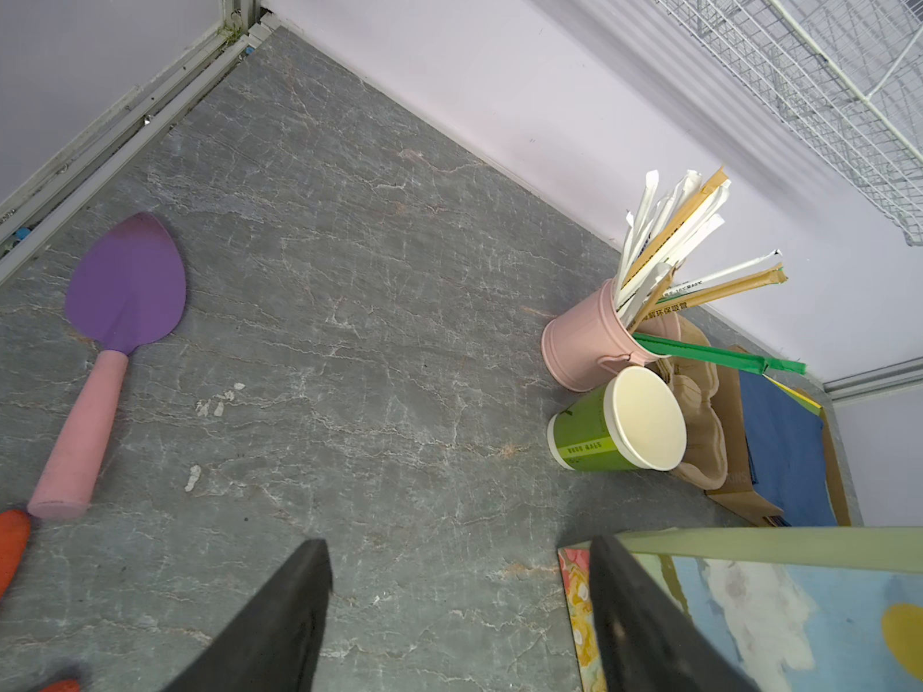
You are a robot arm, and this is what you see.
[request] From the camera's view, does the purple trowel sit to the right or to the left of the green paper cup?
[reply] left
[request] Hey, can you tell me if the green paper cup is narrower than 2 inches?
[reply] nope
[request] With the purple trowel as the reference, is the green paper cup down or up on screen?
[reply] down
